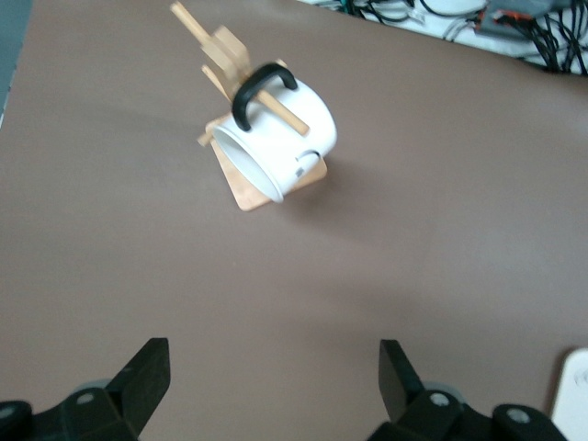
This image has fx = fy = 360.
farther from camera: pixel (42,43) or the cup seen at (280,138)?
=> pixel (42,43)
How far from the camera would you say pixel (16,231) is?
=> about 24.0 inches
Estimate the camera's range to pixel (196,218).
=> about 23.9 inches
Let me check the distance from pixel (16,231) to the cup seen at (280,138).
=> about 22.1 inches
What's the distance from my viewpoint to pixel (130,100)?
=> about 24.2 inches
